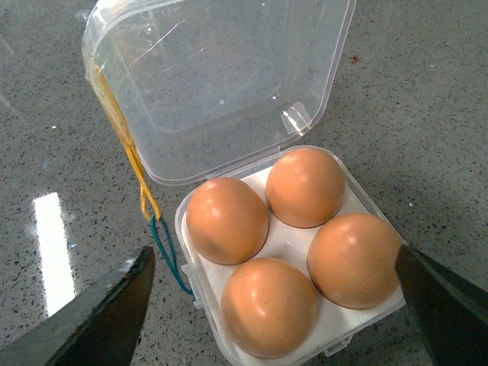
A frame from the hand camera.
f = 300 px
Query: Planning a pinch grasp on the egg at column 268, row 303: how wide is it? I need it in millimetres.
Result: 39 mm
